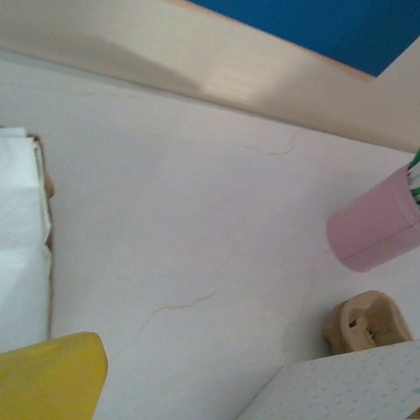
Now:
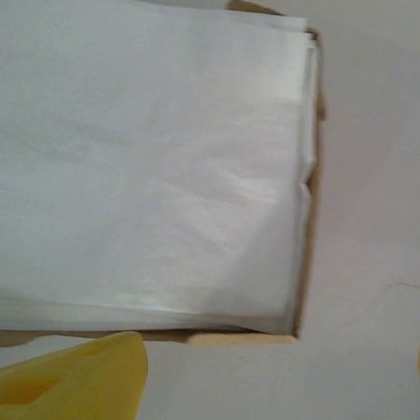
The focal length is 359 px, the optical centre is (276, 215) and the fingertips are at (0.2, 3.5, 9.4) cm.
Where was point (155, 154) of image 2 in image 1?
out of view
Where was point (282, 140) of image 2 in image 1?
[25, 217]
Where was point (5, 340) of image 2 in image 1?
out of view
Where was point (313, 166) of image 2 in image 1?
[49, 231]
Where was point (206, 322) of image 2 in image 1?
out of view
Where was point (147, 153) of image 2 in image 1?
out of view
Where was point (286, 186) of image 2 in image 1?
[34, 251]
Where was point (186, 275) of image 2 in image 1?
out of view
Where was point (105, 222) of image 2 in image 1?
out of view
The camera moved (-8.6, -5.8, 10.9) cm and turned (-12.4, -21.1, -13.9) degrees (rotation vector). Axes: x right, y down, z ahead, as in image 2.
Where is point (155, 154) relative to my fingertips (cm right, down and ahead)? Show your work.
Match in image 1: out of view, so can't triangulate
Depth by eye ≈ 22.8 cm
Right of the camera = (x − centre x) × depth ÷ focal length = (155 − 276) × 22.8 ÷ 359 = -7.7 cm
Down from the camera = (y − centre y) × depth ÷ focal length = (154 − 215) × 22.8 ÷ 359 = -3.9 cm
Offset = (right, down, depth) − fingertips = (-7.7, -3.9, 22.8) − (0.2, 3.5, 9.4) = (-7.9, -7.4, 13.4) cm
Between the fingers? no
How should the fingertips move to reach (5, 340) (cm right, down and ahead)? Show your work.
Match in image 1: out of view, so can't triangulate
Depth by eye ≈ 19.4 cm
Right of the camera ≈ -14.9 cm
Down from the camera ≈ 6.8 cm
Offset = (right, down, depth) − fingertips = (-14.9, 6.8, 19.4) − (0.2, 3.5, 9.4) = (-15.1, 3.3, 10.0) cm
Between the fingers? no
